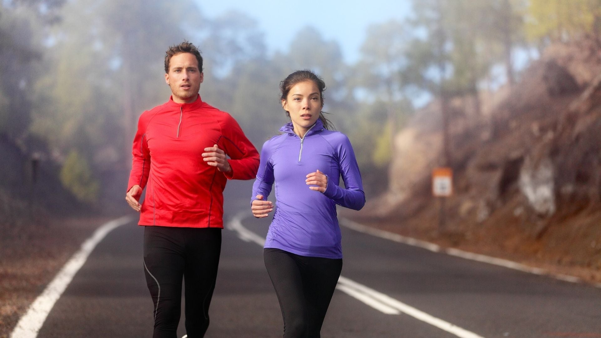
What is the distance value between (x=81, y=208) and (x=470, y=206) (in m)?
19.7

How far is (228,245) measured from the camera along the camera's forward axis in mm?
20391

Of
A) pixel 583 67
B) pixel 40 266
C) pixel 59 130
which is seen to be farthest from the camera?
pixel 59 130

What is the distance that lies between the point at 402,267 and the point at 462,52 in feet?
87.8

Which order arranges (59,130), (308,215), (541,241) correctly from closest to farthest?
(308,215) → (541,241) → (59,130)

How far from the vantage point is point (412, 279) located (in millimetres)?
13109

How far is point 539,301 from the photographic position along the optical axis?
1030 centimetres

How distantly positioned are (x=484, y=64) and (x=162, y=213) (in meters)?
40.3

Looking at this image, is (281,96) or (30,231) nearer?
(281,96)

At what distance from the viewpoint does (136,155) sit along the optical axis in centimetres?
554

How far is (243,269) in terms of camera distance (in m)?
14.3

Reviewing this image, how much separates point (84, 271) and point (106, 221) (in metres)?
20.5

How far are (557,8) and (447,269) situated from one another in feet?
53.7

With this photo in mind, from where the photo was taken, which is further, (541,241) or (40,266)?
(541,241)

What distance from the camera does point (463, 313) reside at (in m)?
9.22

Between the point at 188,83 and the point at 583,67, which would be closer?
the point at 188,83

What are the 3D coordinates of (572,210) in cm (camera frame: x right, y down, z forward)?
(653, 99, 1905)

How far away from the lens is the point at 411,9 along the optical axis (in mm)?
44719

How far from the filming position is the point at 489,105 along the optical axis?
49500 millimetres

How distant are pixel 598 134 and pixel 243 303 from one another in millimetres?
12600

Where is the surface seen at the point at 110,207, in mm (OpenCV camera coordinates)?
(-11672, 2357, 48688)

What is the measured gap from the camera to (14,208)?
23594mm

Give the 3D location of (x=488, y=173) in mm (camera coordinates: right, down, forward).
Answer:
(7612, 184, 32125)
